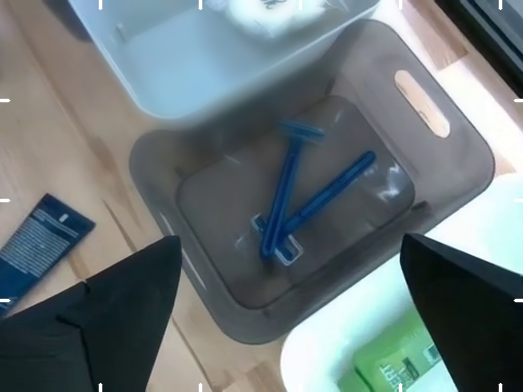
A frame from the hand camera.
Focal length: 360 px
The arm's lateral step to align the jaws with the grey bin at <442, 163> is 118 mm right.
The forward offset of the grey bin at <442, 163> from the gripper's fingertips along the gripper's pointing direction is 153 mm.
